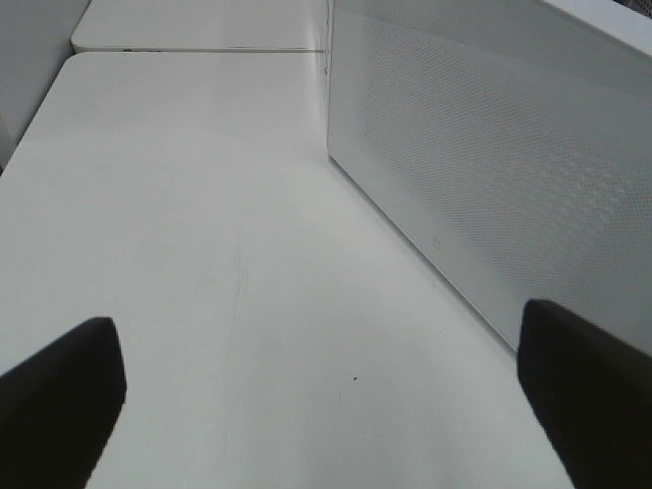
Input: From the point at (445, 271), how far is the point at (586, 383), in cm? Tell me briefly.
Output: About 34.9 cm.
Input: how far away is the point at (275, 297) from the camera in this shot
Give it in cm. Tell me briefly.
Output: It's about 42.9 cm away.
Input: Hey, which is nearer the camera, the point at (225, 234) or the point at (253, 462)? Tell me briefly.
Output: The point at (253, 462) is closer to the camera.
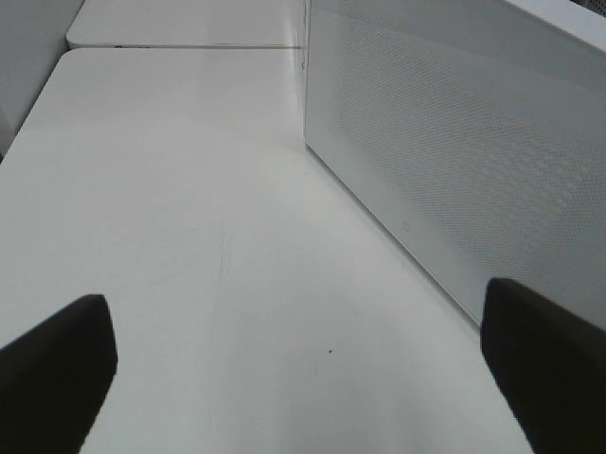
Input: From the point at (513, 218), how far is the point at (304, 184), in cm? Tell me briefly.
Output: About 24.3 cm.
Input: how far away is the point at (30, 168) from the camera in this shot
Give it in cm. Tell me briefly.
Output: It's about 52.3 cm away.
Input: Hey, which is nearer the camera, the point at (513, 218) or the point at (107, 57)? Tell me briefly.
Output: The point at (513, 218) is closer to the camera.
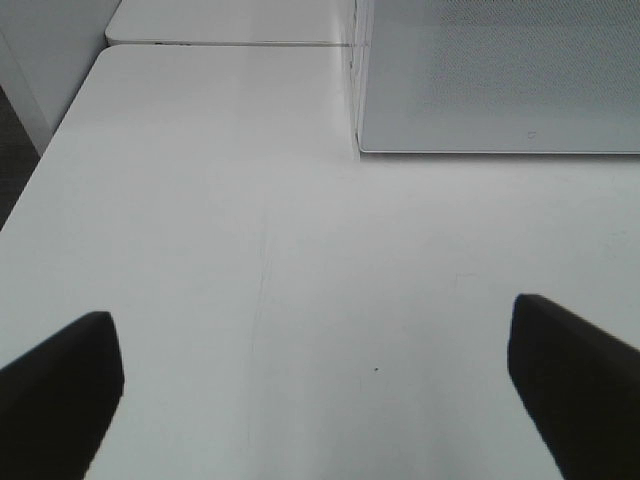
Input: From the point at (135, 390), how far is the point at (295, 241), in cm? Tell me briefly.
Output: About 18.3 cm.
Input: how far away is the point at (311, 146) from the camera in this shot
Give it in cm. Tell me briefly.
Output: It's about 55.6 cm away.
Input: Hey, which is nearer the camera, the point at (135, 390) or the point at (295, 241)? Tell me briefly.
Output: The point at (135, 390) is closer to the camera.
